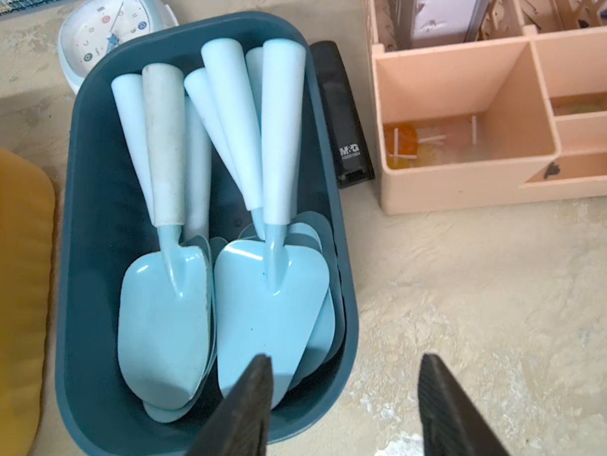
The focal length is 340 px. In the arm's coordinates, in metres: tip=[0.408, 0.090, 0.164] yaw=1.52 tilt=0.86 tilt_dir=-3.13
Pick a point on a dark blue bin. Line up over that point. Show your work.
Dark blue bin: at (89, 204)
Where the gripper would land: (362, 359)
Offset right in the picture ≈ -0.175 m
Offset up in the picture ≈ 0.085 m
Picture right, in the arm's axes = (cos(yaw), sin(yaw)) = (cos(1.52), sin(1.52)) = (0.051, 0.999)
Picture up, in the arm's axes = (-sin(yaw), cos(yaw)) = (-0.999, 0.051)
Move = offset right × picture right + offset up × picture up = -0.175 × (0.051, 0.999) + 0.085 × (-0.999, 0.051) = (-0.094, -0.170) m
Target = tip + move = (0.408, 0.090) + (-0.094, -0.170) = (0.314, -0.080) m
Distance to move = √((-0.094)² + (-0.170)²) = 0.194 m
Already lined up (within 0.02 m)? 0.194 ≥ 0.02, so no
